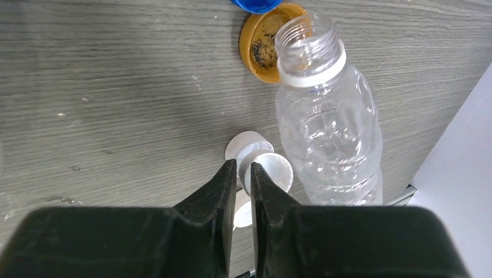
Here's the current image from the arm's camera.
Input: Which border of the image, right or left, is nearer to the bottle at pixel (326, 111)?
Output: right
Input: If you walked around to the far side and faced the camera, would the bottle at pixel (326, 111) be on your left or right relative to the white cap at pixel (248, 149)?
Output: left
